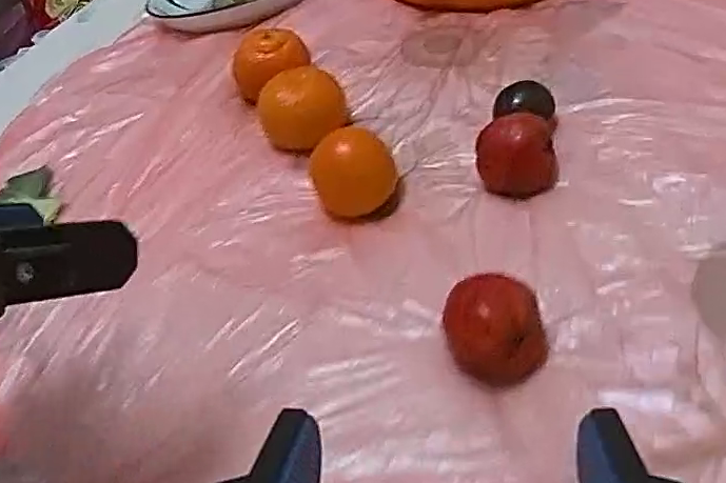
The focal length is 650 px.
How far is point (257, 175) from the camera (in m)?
0.302
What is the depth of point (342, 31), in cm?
38.9
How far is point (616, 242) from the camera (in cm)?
23.2
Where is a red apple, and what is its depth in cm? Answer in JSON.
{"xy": [493, 325], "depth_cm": 19.2}
